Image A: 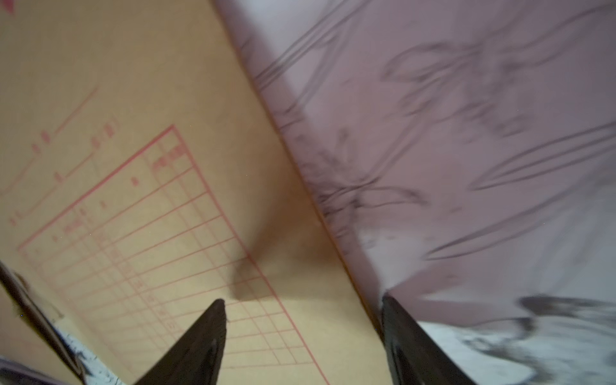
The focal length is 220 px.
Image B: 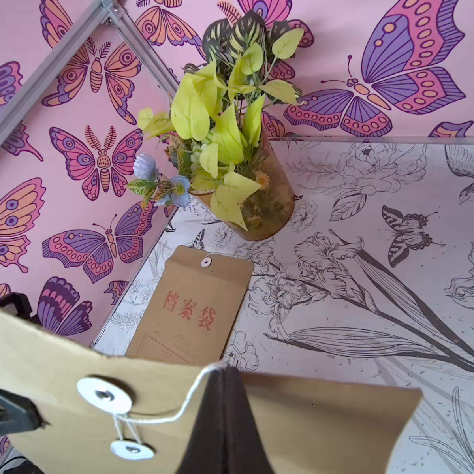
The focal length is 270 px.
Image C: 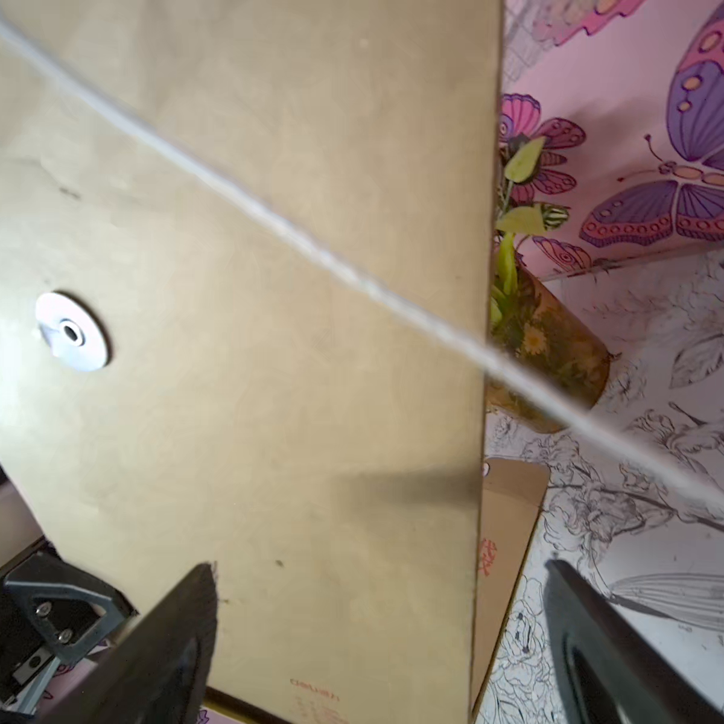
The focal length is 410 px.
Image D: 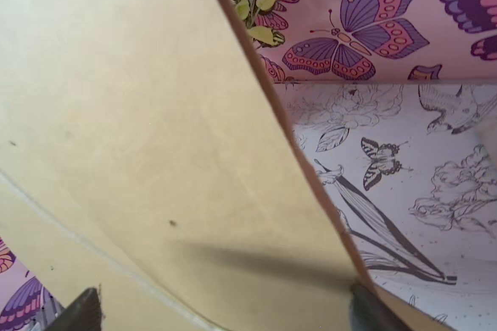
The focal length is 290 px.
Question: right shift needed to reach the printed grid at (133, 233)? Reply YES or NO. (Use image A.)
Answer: NO

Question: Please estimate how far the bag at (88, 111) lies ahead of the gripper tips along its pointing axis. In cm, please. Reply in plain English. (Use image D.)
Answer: Only counting the approach direction, the bag at (88, 111) is forward of the fingertip plane by 3.5 cm.

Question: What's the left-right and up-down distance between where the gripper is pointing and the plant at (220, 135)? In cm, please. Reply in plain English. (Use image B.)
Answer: The lateral and vertical move bringing the gripper in line with the plant at (220, 135) is 0.8 cm to the left and 2.8 cm up.

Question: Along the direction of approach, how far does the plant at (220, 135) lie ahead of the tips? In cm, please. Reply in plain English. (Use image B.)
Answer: For the fingertips to be even with the plant at (220, 135), the arm must advance 36.9 cm.

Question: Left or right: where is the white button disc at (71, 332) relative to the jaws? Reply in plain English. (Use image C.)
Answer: The lateral correction needed for the white button disc at (71, 332) is to the left.

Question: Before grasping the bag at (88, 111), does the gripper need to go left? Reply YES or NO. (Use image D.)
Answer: YES

